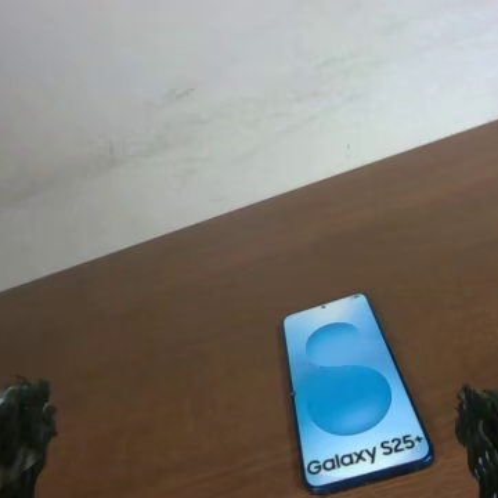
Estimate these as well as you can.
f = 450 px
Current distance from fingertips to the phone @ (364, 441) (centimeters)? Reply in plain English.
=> The gap from the gripper tips to the phone @ (364, 441) is around 19.9 centimeters.
